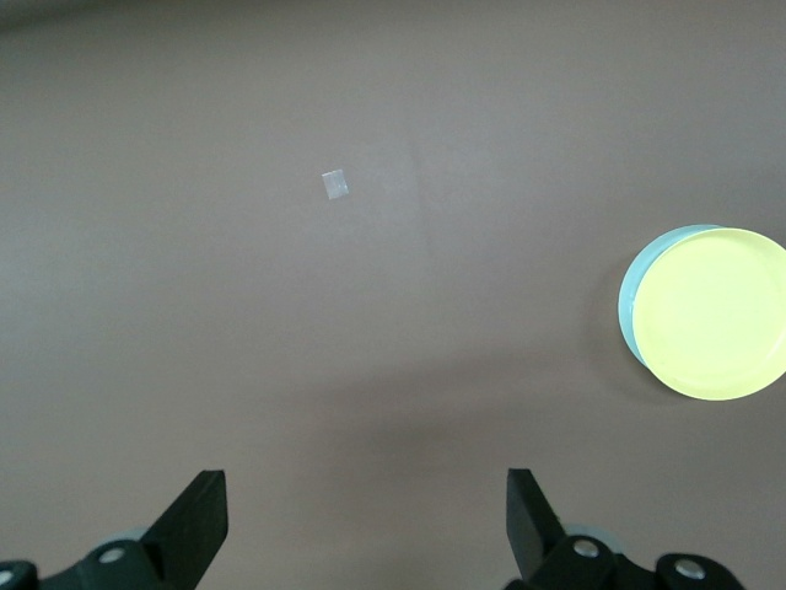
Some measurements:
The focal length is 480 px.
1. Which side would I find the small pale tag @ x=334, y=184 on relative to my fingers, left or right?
For the small pale tag @ x=334, y=184, it's left.
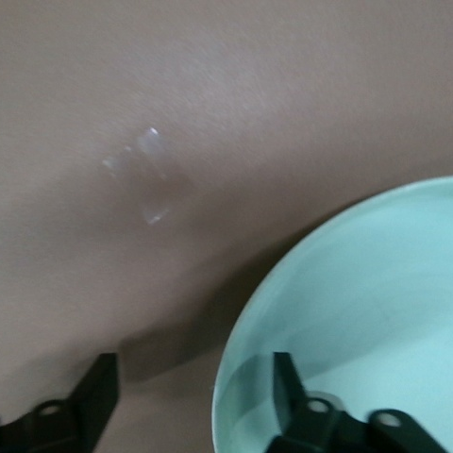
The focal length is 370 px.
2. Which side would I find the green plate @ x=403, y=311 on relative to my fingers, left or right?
For the green plate @ x=403, y=311, it's right.
